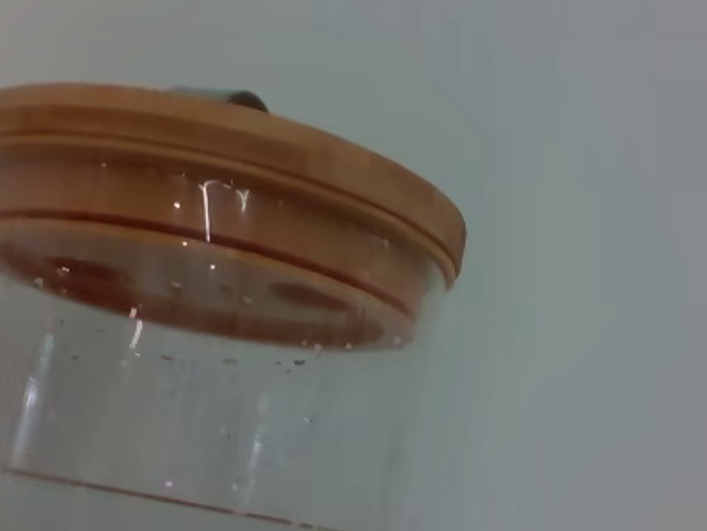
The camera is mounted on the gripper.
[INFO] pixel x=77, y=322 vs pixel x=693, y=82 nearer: Pixel x=77, y=322.
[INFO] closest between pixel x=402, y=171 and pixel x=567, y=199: Pixel x=402, y=171.
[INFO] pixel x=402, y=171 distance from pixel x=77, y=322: 13.7 cm.
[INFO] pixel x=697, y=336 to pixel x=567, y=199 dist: 7.5 cm.
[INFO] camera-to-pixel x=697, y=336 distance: 44.1 cm.
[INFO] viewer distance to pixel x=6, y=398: 34.3 cm.
